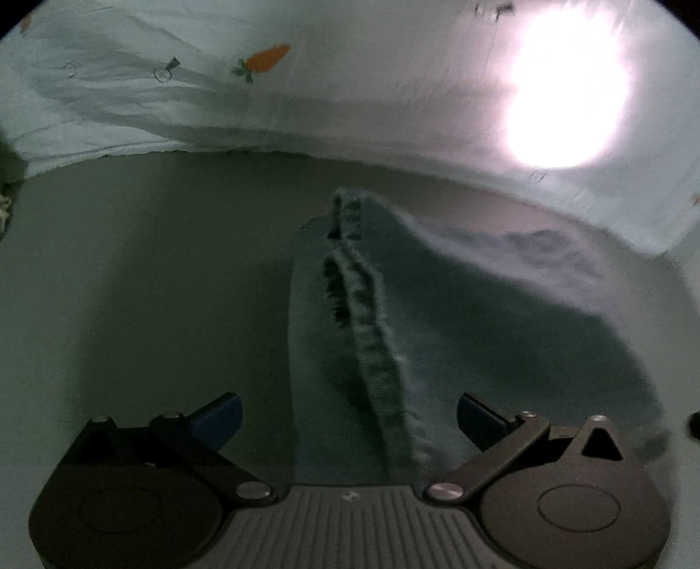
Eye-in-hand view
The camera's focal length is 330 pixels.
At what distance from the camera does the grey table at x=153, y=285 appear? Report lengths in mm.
approximately 262 millimetres
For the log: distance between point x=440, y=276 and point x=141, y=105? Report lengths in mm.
approximately 430 millimetres
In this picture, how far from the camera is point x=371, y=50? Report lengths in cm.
approximately 27.0 centimetres
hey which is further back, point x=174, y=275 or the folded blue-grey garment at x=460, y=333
point x=174, y=275
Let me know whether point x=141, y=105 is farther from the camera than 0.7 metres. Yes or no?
no
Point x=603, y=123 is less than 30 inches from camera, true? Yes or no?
yes
